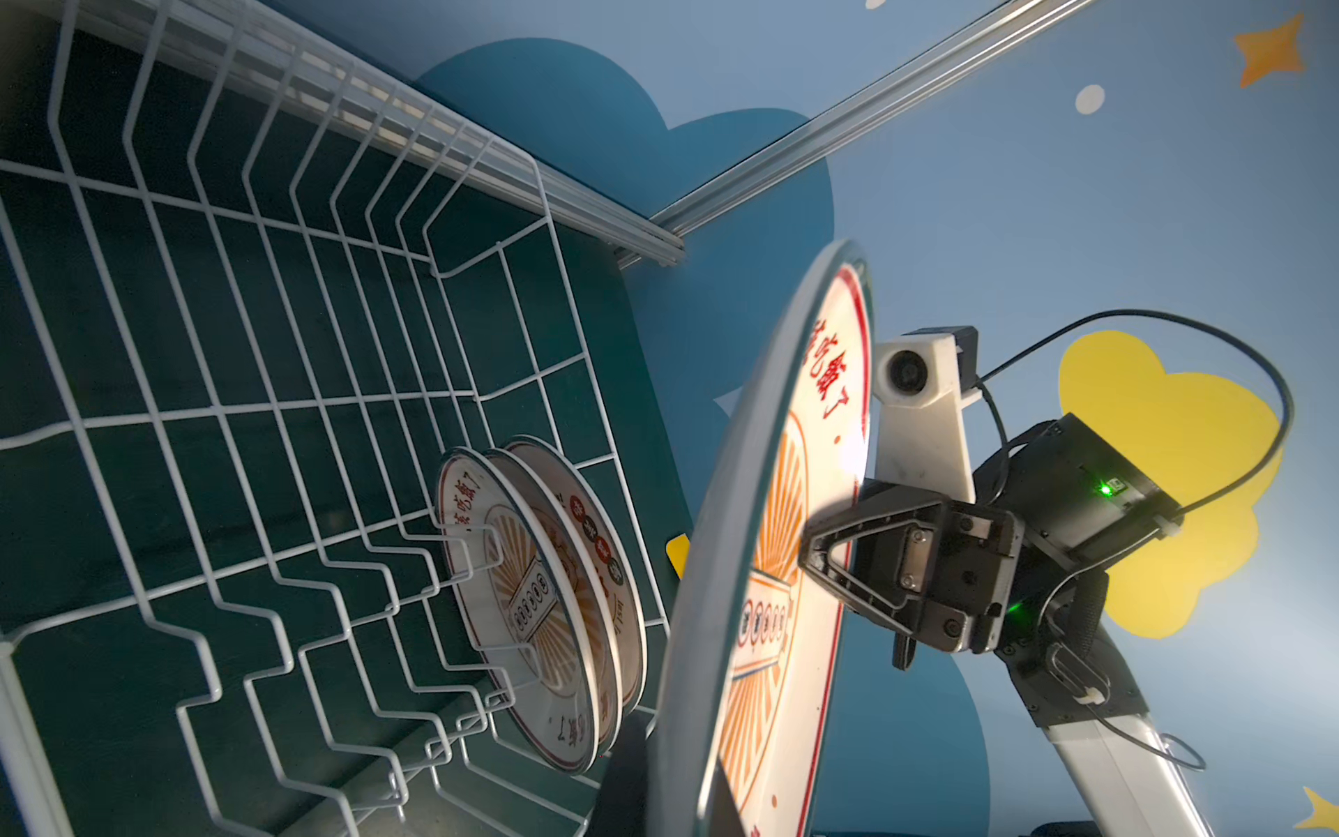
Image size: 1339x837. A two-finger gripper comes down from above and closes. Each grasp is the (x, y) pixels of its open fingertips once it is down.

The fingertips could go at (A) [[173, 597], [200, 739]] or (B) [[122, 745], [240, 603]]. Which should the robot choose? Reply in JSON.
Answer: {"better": "A", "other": "blocked"}

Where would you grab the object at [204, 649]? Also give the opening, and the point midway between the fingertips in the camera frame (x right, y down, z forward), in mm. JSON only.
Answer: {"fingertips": [[139, 679], [218, 649]], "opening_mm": 26, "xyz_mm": [-207, 79, 201]}

